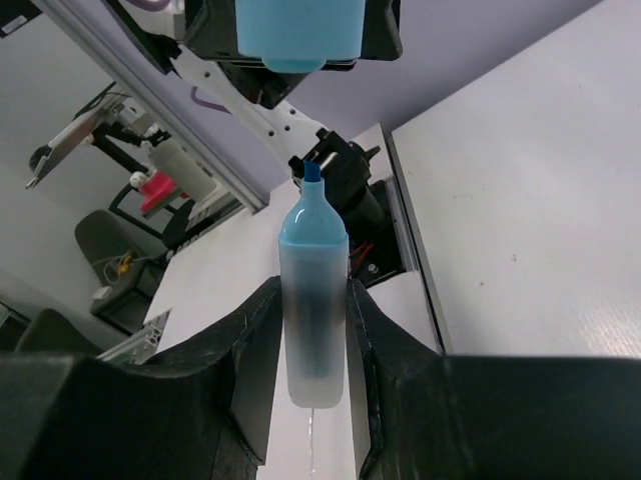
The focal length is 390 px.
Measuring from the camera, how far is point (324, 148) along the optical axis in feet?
1.466

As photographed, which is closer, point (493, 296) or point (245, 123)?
point (493, 296)

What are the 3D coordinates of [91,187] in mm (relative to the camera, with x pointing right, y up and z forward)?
(-1499, 313, 2456)

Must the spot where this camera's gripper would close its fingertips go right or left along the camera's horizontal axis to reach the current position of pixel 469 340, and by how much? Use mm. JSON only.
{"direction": "right", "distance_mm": 132}

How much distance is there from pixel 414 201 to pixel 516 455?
52.3 centimetres

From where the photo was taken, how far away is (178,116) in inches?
28.40

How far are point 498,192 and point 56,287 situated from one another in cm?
268.8

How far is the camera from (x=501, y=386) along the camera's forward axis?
3.3cm

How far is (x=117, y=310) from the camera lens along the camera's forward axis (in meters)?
2.536

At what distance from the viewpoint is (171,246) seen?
172.4 centimetres

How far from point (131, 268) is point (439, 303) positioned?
2.548 metres

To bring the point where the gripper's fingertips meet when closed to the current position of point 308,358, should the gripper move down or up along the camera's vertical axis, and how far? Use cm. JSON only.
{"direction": "down", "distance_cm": 2.7}

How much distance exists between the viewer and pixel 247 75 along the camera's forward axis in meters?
0.274

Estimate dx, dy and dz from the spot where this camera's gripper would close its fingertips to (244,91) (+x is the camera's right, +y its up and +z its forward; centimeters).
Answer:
(-5.7, 12.8, 14.4)

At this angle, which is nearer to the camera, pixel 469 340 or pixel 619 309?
pixel 619 309

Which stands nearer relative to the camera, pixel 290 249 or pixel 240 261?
pixel 290 249

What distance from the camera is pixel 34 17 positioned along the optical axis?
763 millimetres

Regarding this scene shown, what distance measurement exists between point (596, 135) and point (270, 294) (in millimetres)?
445

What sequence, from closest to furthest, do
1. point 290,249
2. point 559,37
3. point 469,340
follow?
1. point 290,249
2. point 469,340
3. point 559,37

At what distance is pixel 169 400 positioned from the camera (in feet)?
0.156

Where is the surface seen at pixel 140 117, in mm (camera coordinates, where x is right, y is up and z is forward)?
(-435, 276, 899)

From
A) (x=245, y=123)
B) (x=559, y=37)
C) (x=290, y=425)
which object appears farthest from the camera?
(x=559, y=37)

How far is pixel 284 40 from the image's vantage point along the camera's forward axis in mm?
72

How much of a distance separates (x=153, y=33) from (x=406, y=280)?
389mm

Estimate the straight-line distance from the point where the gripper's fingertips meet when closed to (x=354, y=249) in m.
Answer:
0.381

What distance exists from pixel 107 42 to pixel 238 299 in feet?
1.563

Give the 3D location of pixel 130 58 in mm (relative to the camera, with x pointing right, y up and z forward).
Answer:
(-335, 302, 656)
